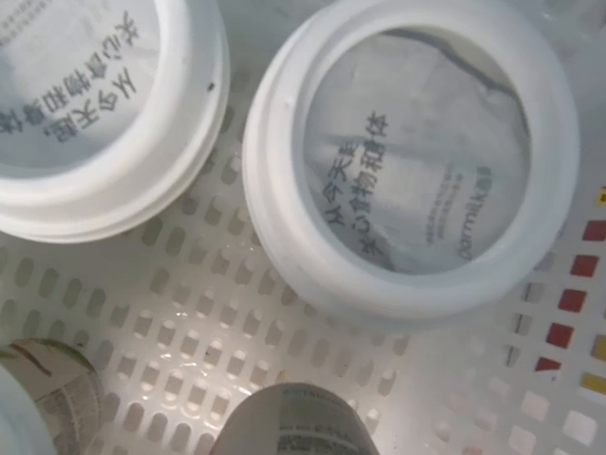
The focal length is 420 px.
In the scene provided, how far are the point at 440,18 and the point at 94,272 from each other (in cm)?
13.8

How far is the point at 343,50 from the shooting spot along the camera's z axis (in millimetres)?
96

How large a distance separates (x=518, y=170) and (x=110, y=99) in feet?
0.295

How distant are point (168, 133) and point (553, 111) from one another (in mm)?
79

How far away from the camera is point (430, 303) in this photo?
87 millimetres

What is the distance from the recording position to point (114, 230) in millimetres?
96

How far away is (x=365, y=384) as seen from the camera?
0.169 metres

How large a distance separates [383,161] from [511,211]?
0.030 metres

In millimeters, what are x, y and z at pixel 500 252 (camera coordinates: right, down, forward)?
(41, 5, 93)

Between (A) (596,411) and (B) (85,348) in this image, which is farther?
(B) (85,348)

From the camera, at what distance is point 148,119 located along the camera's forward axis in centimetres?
8.5

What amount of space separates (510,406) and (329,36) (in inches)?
4.89

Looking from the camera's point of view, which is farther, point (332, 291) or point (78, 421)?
point (78, 421)

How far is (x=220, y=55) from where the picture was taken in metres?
0.099

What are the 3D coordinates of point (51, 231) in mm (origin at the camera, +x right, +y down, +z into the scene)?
(-55, 1, 90)

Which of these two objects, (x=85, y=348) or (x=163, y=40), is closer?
(x=163, y=40)

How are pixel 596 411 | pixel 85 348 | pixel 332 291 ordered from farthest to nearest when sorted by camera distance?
1. pixel 85 348
2. pixel 596 411
3. pixel 332 291

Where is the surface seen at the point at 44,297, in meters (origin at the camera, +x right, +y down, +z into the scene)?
(-0.099, 0.025, 0.155)

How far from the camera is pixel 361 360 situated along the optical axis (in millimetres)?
169

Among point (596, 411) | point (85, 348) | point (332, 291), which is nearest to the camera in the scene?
point (332, 291)

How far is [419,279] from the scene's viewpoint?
0.292ft

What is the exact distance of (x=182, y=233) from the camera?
163mm
